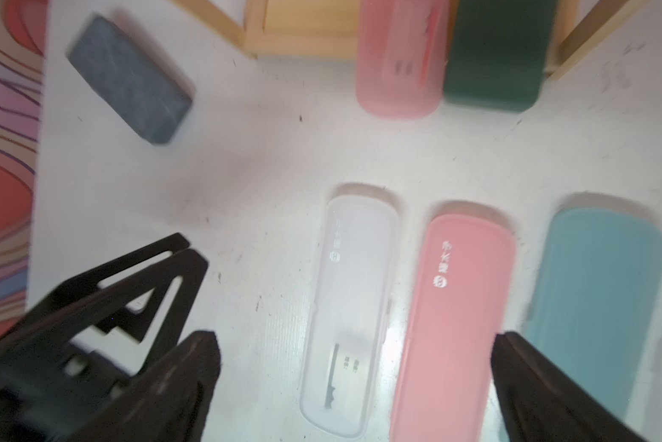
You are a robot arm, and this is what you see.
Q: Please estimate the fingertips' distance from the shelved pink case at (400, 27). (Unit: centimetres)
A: 23.0 centimeters
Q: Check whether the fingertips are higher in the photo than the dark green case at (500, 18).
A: no
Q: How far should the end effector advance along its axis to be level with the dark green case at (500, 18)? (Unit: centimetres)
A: 18.2 centimeters
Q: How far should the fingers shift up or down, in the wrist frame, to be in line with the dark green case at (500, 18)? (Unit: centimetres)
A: up by 9.6 centimeters
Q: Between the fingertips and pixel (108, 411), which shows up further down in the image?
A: pixel (108, 411)
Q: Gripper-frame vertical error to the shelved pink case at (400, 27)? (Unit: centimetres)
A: up by 9.1 centimeters
